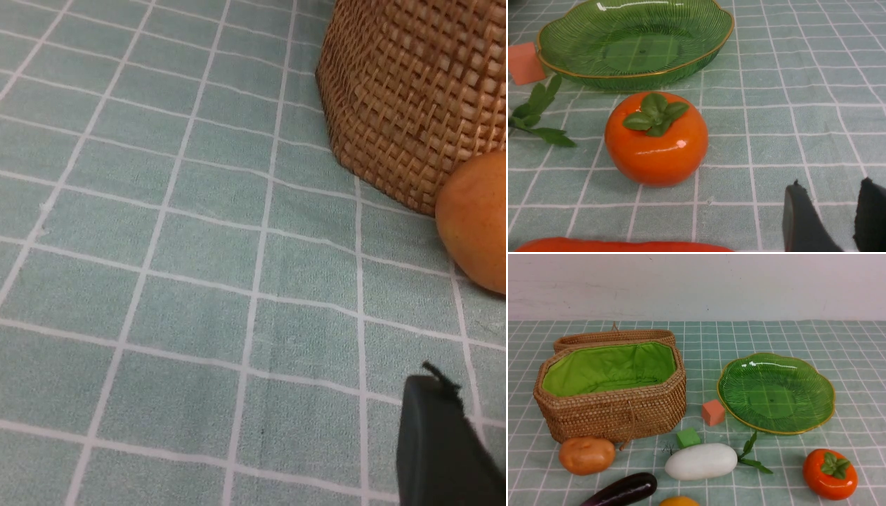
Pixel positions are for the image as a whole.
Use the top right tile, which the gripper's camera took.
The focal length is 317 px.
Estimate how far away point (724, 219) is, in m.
0.251
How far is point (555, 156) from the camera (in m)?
0.312
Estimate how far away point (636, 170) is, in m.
0.242
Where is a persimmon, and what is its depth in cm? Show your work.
Location: (656, 140)
Edges: (605, 127), (706, 150)
Apparent size = √((706 − 605)² + (150 − 127)²) = 104 px
Real size ≈ 8.5 cm
Depth = focal length × real size ÷ apparent size = 317 × 8.5 ÷ 104 = 25.9 cm
